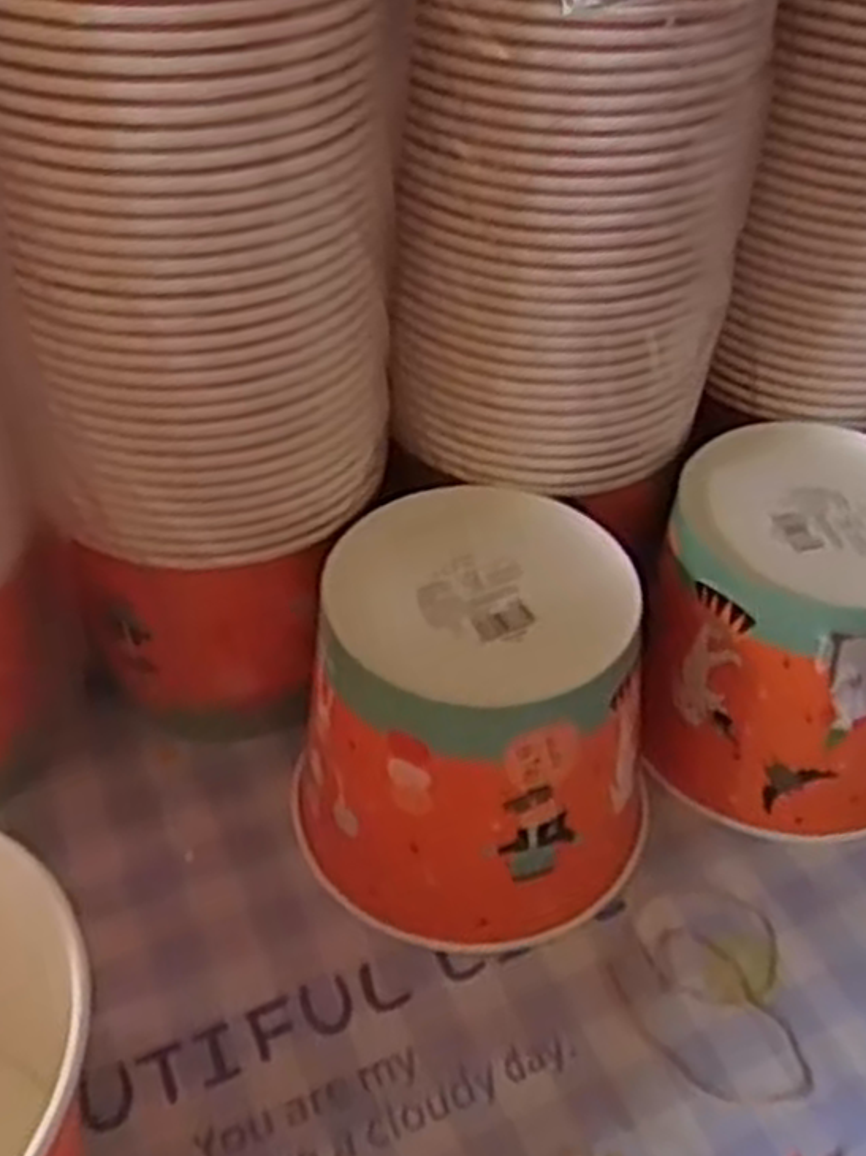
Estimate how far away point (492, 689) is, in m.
0.44
